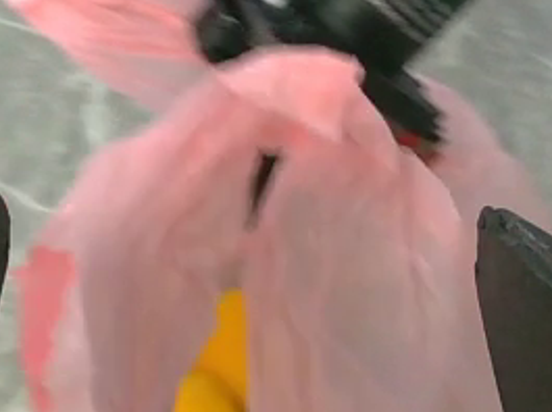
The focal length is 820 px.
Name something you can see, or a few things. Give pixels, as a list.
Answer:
- bag (380,309)

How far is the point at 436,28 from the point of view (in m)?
0.28

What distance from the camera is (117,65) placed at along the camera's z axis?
0.887 ft

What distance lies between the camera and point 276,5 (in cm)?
26.2

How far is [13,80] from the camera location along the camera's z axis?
0.60 meters

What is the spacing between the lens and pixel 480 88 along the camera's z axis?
1.719 feet

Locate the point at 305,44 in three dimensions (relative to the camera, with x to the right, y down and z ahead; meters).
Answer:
(0.010, -0.053, 0.265)

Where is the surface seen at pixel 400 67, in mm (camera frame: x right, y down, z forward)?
(44, -49, 286)

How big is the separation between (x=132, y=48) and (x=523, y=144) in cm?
30.8

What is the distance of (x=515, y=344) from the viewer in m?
0.13

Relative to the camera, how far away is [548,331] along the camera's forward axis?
0.11 meters

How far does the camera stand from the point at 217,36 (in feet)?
0.88

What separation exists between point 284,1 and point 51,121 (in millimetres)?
352
